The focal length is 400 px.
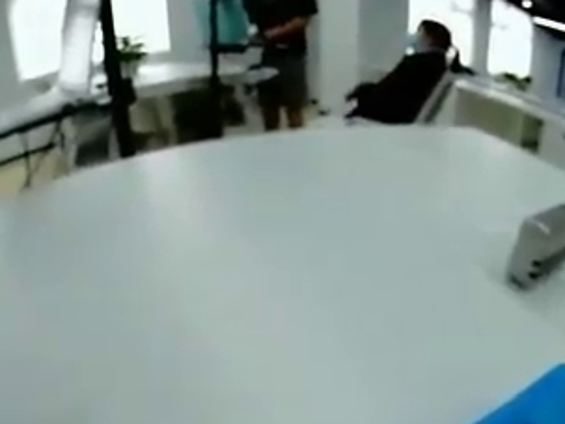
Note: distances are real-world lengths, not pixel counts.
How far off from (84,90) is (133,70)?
2.31m

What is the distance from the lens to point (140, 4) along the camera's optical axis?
3.39 metres

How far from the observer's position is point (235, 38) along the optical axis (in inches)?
62.60

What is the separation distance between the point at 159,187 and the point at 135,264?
0.18m

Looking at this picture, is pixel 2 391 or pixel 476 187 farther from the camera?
pixel 476 187

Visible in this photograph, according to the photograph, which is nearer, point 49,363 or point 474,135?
point 49,363

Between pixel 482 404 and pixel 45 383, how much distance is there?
0.29 m

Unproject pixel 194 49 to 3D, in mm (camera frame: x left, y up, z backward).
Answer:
(827, 1732, -3806)

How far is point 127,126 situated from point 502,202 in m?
0.71

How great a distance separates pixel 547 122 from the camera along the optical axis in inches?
82.09

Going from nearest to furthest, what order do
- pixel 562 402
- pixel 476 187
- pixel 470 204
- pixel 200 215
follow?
1. pixel 562 402
2. pixel 200 215
3. pixel 470 204
4. pixel 476 187

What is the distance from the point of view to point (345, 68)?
366.4cm

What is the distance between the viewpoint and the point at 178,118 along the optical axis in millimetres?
2566

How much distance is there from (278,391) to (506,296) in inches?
9.19

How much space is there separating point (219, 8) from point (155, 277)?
1552 mm

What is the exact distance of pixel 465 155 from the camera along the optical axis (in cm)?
71.5

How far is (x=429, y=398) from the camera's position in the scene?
213 mm

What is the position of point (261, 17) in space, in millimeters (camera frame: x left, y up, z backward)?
(89, 1184, -2177)

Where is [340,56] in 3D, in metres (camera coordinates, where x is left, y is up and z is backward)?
(-0.572, 1.552, -3.670)

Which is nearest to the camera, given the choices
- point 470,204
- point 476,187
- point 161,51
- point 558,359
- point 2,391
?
point 2,391

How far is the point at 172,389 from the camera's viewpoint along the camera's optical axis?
0.700ft

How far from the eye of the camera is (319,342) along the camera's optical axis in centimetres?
25.5

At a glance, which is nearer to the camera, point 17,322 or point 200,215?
point 17,322
